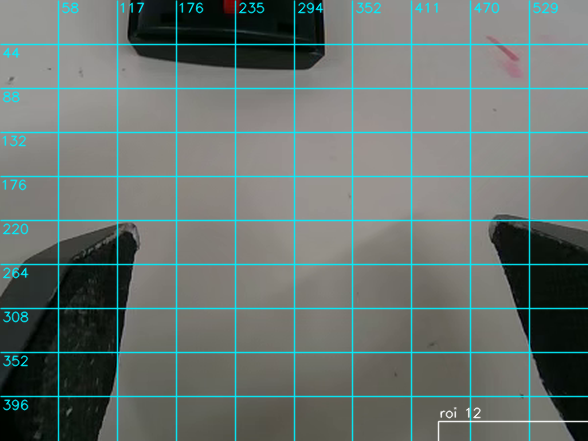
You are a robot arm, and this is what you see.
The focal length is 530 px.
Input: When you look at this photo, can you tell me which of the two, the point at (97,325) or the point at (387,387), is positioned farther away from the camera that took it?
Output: The point at (387,387).
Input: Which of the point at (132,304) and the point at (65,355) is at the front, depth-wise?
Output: The point at (65,355).
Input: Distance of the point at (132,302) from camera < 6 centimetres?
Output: No.
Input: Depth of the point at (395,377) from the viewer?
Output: About 11.5 centimetres.
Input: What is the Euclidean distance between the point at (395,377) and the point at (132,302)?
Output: About 5.7 centimetres.
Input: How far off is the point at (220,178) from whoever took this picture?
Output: About 13.2 centimetres.
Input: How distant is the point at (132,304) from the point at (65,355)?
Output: About 4.1 centimetres.
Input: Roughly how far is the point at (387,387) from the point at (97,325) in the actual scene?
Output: About 6.3 centimetres.
